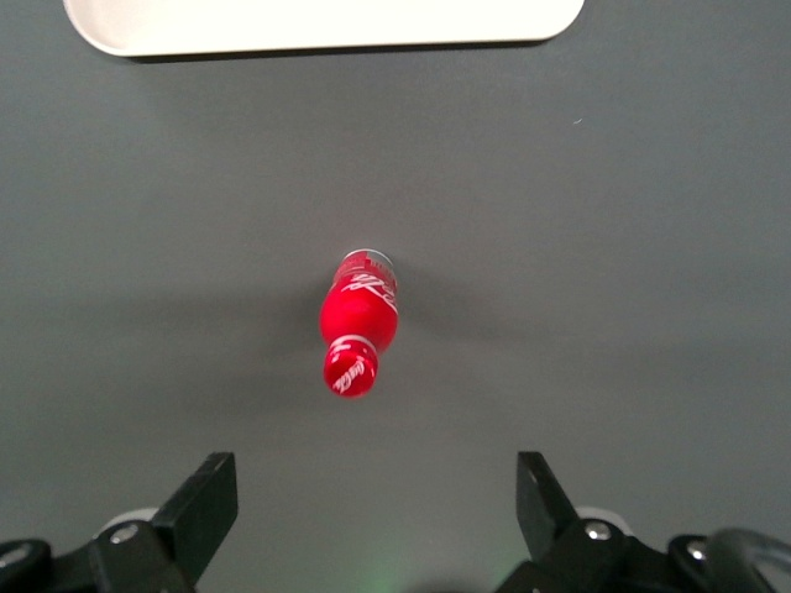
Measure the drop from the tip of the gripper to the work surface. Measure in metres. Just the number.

0.279

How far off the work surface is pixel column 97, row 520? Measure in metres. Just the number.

0.000

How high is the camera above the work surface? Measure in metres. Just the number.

0.409

